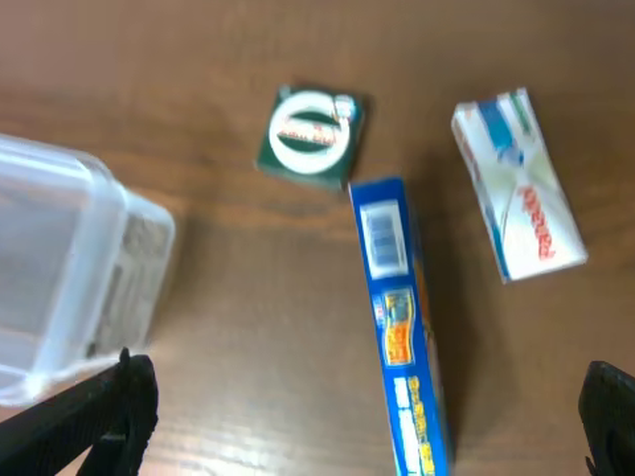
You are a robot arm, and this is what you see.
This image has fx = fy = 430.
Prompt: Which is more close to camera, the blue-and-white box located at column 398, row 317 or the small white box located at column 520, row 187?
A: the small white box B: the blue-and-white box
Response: B

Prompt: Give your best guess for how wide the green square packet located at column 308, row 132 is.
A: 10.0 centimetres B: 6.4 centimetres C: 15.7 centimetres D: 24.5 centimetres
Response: B

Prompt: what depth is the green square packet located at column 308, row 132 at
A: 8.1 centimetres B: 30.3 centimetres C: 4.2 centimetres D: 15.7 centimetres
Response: B

